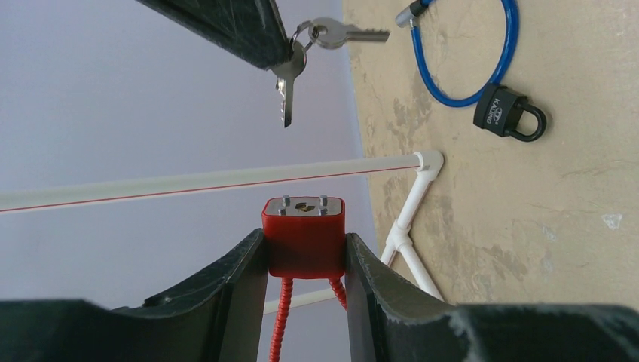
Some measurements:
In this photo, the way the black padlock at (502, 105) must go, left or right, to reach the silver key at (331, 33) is left.
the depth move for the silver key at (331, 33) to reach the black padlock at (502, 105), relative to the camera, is farther
